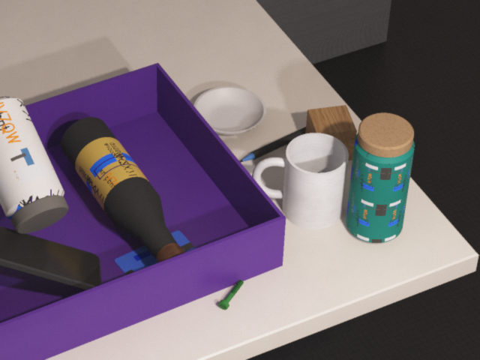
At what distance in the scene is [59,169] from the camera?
5.700 feet

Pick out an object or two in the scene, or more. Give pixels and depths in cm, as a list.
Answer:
- bowl (231, 109): 182.4 cm
- bolt (226, 301): 158.2 cm

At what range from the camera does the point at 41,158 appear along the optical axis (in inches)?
61.83

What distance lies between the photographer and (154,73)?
69.95 inches

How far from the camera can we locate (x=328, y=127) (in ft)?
5.705

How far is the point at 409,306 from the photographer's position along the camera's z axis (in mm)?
2673

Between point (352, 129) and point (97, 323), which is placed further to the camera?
point (352, 129)

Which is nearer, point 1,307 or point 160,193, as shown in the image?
point 1,307

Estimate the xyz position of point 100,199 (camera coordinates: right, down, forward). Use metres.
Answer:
(-0.157, 0.022, 1.655)

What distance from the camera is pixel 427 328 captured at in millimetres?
2636

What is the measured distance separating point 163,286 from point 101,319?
2.89 inches

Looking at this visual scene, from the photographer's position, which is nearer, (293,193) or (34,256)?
(34,256)

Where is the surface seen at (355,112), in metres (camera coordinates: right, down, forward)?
(0.241, -0.141, 3.066)

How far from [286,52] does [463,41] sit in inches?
55.48

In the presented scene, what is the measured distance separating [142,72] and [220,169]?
0.164m

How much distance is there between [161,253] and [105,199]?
0.105m

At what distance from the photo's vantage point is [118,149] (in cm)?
168.2

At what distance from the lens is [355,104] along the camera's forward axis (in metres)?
3.083
